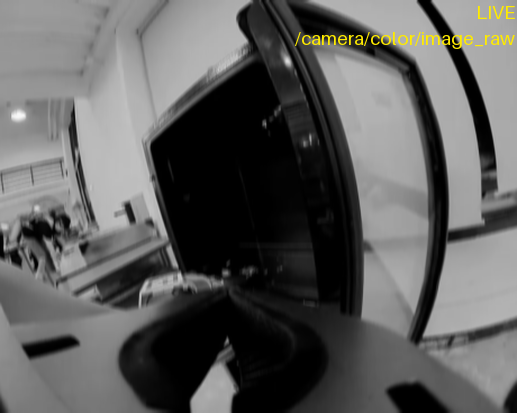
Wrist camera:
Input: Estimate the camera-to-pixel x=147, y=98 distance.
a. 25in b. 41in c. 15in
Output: b
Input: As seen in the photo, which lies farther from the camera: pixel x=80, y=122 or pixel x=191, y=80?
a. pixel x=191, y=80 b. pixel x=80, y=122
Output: b
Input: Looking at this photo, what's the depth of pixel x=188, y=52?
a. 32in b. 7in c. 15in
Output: a
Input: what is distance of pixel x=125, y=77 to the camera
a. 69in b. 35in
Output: b
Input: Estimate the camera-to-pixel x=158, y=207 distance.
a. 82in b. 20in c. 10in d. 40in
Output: d
